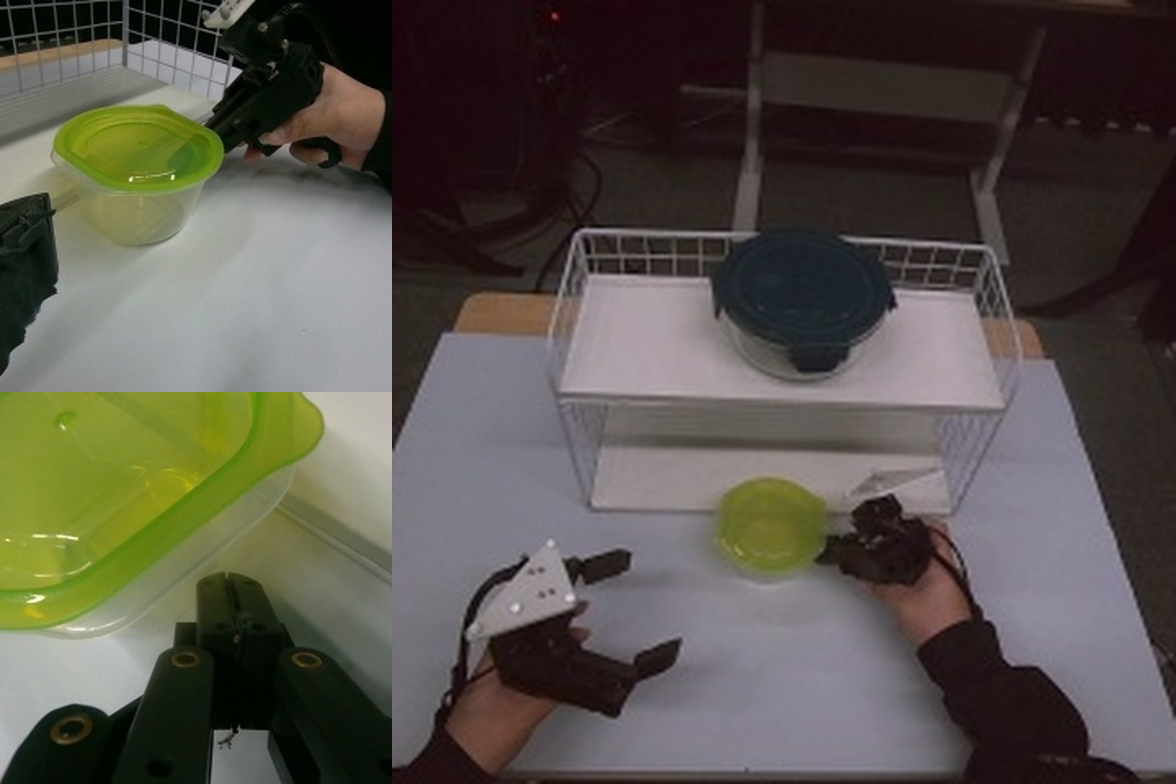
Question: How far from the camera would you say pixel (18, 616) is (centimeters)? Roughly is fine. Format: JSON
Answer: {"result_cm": 12}

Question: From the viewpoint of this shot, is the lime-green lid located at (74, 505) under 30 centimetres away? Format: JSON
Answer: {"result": true}

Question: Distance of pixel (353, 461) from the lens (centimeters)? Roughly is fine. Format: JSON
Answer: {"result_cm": 11}

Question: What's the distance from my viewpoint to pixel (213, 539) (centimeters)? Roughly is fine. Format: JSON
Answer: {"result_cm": 11}

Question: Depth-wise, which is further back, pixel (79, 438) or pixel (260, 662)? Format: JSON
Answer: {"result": "pixel (79, 438)"}

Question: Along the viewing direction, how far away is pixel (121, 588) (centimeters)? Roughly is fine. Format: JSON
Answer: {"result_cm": 11}

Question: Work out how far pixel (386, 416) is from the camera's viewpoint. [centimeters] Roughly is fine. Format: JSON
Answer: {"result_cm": 12}

